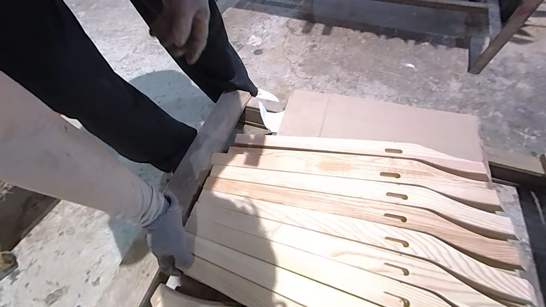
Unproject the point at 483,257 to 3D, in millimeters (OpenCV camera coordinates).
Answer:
(349, 173, 382)

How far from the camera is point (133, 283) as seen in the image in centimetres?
48.3

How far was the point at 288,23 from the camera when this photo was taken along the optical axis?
3.774 feet

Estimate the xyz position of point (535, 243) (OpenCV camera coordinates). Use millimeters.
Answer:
(644, 221, 567)

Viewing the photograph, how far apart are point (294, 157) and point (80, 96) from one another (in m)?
0.399

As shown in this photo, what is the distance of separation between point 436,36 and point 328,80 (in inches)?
22.91

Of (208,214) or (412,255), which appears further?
(208,214)

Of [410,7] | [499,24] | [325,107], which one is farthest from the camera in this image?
[410,7]

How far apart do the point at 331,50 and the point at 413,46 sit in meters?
0.358

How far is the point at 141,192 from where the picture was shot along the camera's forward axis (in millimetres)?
334

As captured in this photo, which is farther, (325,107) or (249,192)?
(325,107)

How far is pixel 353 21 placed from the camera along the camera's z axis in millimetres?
1171

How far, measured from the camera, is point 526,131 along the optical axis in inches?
28.72

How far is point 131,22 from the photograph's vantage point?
122.7cm

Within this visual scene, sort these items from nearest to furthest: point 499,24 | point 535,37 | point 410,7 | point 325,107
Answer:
point 325,107 → point 499,24 → point 535,37 → point 410,7

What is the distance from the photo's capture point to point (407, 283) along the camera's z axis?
37.9 cm

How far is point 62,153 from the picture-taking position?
0.241 m

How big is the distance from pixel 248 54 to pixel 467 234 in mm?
979

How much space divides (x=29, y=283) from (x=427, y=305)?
91.7 centimetres

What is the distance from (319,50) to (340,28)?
18.5 centimetres

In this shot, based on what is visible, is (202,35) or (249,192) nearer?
(202,35)

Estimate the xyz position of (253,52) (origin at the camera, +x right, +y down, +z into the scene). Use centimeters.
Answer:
(-8.7, -46.0, 104.9)

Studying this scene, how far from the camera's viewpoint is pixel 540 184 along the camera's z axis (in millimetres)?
576
